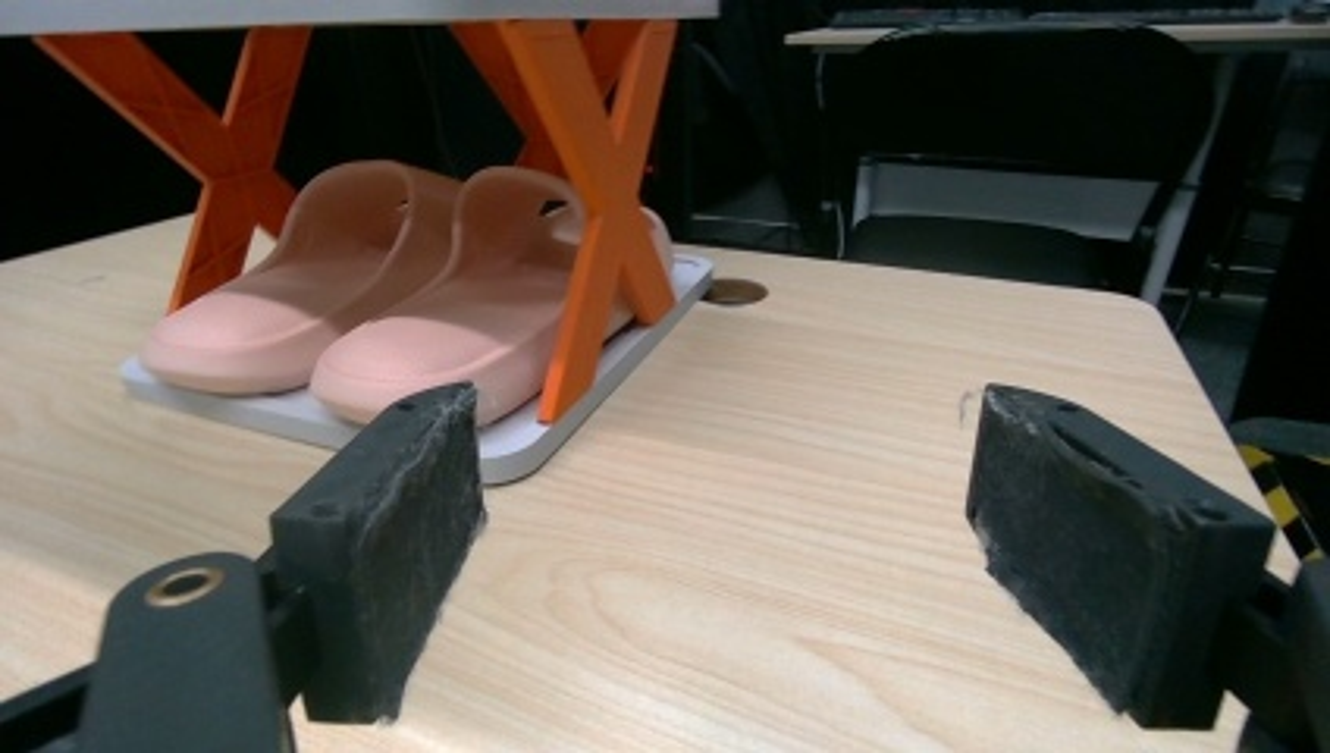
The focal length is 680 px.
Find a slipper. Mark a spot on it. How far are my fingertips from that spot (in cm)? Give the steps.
Where the fingertips would meet: at (717, 428), depth: about 11.2 cm
Slipper: at (362, 246), depth: about 41.7 cm
Ahead = object depth - fingertip depth = 41.7 - 11.2 = 30.5 cm
Right of the fingertips: about -19.3 cm
Down from the fingertips: about -9.0 cm
Distance = sqrt(ahead^2 + right^2 + down^2) = sqrt(30.5^2 + (-19.3)^2 + (-9.0)^2) = 37.2 cm
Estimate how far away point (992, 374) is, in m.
0.340
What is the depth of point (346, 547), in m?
0.063
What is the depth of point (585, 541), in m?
0.239
